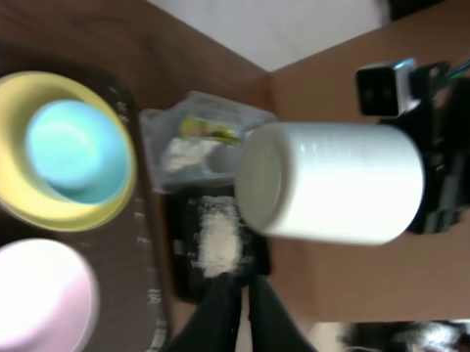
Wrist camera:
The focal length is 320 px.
Prompt: Quick one: fingertip distance to the yellow plate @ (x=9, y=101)? Measure in millimetres. A rough figure will do. Answer in a sentence.
Response: The straight-line distance between the gripper tips and the yellow plate is 357 millimeters.

